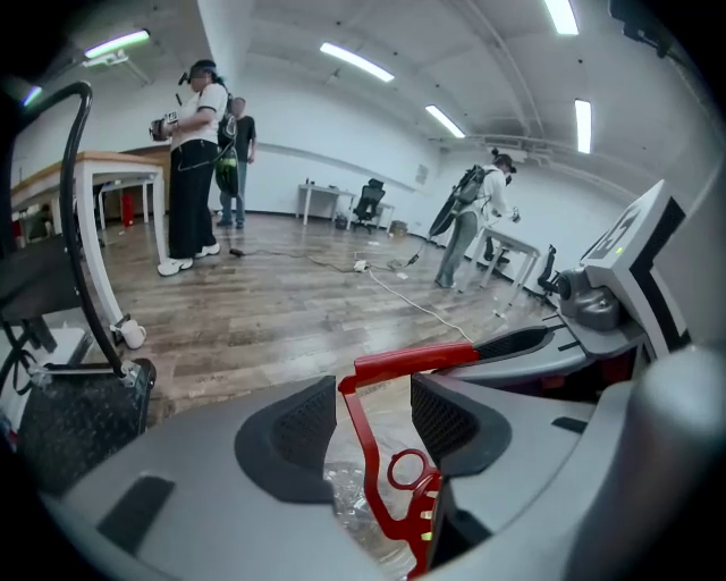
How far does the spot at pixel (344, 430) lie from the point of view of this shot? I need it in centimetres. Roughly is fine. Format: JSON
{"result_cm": 44}
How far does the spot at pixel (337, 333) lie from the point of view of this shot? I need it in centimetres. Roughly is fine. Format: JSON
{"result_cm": 81}
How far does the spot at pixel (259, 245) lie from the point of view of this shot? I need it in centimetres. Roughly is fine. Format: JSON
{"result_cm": 158}
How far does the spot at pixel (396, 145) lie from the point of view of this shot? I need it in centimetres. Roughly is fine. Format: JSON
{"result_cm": 363}
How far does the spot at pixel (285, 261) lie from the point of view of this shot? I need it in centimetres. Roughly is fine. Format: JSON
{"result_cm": 138}
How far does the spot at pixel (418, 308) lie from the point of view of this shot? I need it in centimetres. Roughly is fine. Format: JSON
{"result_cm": 124}
